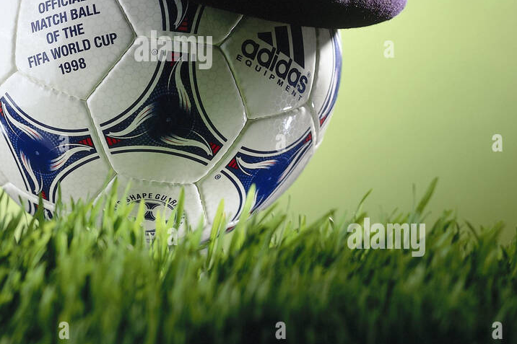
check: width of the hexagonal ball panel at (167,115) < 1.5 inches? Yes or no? No.
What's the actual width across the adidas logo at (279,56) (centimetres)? Approx. 4.0 centimetres.
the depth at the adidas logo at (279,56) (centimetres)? Approx. 63.5 centimetres.
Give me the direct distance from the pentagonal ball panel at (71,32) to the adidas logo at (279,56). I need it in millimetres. Approx. 119 millimetres.
